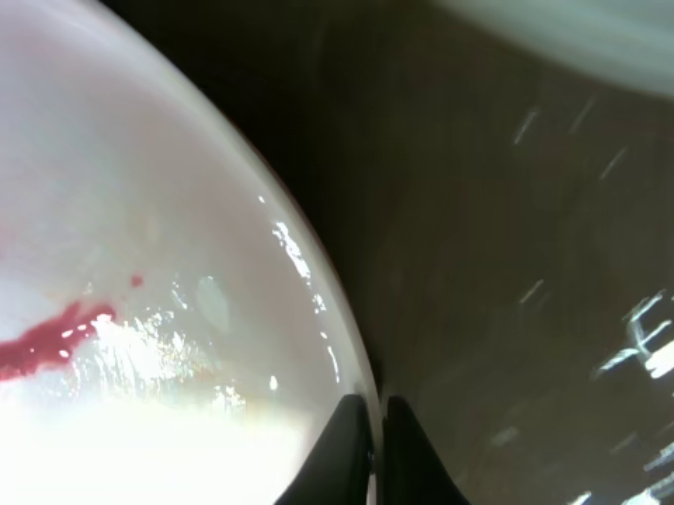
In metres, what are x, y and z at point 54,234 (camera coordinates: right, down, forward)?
(-0.060, -0.004, 0.101)

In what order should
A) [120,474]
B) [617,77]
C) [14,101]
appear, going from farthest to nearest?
[120,474] > [14,101] > [617,77]

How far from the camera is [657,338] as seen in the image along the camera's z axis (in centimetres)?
8.6

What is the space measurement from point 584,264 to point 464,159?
3.1 cm

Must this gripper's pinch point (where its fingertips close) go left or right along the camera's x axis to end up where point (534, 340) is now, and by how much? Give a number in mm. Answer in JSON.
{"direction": "right", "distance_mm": 33}

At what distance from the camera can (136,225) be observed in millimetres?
96

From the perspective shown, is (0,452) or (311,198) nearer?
(311,198)

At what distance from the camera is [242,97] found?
84 mm

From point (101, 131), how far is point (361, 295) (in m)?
0.060

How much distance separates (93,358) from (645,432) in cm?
12.8

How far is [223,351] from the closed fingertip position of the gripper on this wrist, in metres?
0.036

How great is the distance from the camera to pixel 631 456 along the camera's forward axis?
0.098 m

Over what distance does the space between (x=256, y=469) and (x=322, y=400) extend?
29 mm

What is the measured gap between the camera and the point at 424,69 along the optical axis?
0.075 meters

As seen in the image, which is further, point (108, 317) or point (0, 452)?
point (0, 452)

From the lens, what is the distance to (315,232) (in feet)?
0.301

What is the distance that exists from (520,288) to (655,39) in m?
0.047

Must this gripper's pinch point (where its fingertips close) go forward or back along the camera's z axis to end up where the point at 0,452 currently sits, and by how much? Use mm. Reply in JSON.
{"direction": "forward", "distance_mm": 38}

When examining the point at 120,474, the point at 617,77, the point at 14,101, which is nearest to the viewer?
the point at 617,77

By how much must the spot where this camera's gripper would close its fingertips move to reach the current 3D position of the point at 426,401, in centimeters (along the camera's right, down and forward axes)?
(1.3, 0.0, 0.9)

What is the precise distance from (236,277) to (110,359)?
0.042m

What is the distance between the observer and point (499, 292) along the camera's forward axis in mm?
89

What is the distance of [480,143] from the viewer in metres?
0.078

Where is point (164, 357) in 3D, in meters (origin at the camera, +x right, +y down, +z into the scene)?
(-0.039, 0.024, 0.108)

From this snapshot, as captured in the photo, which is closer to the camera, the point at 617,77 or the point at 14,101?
the point at 617,77

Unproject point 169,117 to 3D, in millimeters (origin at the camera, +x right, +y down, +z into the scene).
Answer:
(-31, -25, 86)

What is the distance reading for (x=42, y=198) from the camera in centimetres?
9.8
